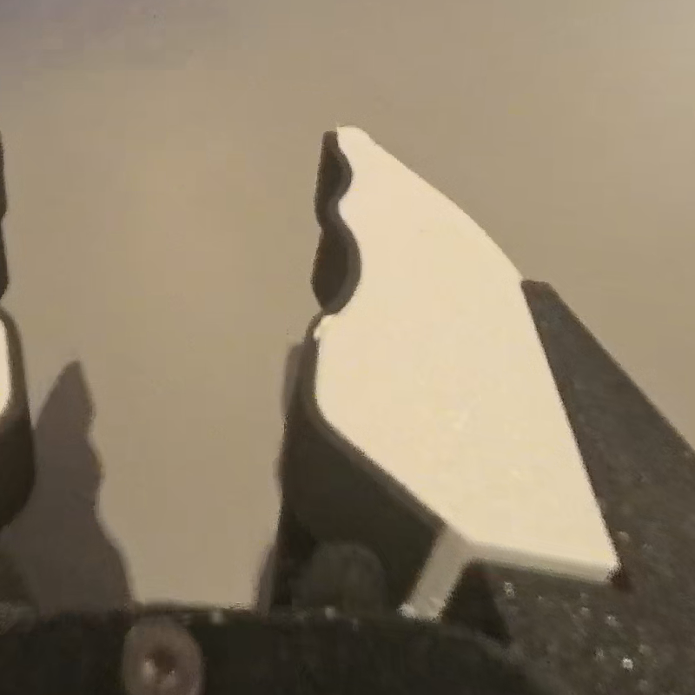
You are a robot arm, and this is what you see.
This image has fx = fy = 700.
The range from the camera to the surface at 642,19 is 33.6 cm.
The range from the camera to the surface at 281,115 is 30.3 cm.
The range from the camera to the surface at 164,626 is 5.6 cm.
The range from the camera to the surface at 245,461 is 20.9 cm.
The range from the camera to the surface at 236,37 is 34.4 cm.
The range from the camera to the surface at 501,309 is 9.4 cm.
